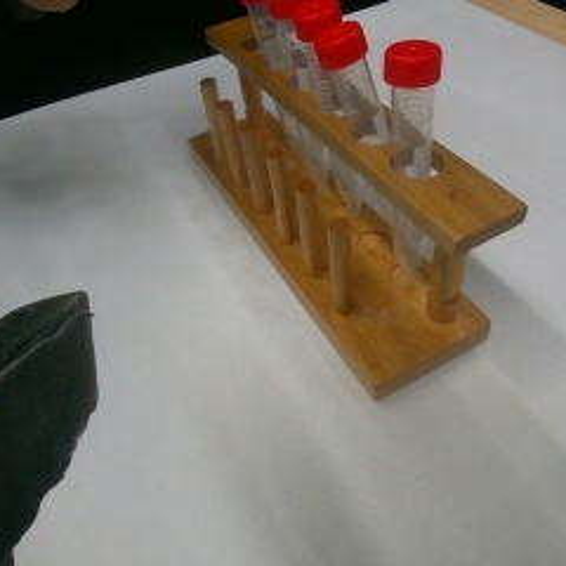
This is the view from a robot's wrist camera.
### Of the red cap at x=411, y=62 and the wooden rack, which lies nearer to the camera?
the red cap

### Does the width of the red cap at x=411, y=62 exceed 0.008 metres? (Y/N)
Y

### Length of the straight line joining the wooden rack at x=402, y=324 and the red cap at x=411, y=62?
0.119 metres

